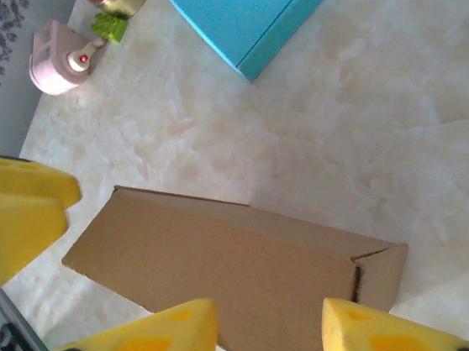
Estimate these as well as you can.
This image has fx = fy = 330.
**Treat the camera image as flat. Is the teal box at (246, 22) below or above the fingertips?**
above

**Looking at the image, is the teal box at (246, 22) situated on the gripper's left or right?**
left

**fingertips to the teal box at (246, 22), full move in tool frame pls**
left 21 millimetres / up 81 millimetres / forward 297 millimetres

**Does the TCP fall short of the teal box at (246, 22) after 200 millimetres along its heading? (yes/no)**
yes

